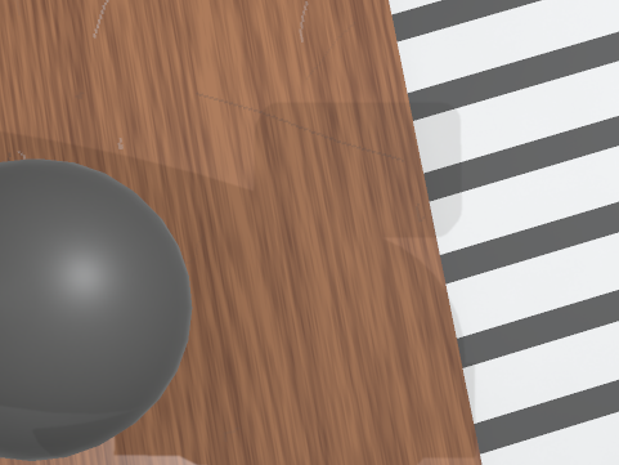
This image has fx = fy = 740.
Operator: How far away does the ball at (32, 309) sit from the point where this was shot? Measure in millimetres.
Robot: 132 mm from the camera.
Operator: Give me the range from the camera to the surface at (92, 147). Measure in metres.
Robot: I'd estimate 0.204 m.
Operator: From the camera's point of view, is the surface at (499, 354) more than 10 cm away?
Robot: yes
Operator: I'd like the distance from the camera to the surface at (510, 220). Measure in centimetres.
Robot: It's roughly 20.5 cm from the lens.
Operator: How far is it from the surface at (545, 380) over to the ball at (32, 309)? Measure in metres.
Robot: 0.135 m or so.
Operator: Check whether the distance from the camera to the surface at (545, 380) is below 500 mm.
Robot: yes
